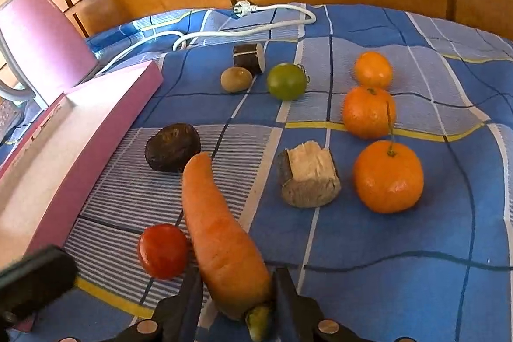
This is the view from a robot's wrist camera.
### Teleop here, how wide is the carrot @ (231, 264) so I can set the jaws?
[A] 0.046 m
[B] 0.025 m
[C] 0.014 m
[B] 0.025 m

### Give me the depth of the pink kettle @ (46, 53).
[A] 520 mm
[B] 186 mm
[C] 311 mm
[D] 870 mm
[C] 311 mm

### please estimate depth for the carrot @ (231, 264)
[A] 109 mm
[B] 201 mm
[A] 109 mm

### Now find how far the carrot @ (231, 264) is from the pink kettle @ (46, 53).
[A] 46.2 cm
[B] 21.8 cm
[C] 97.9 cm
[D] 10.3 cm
[A] 46.2 cm

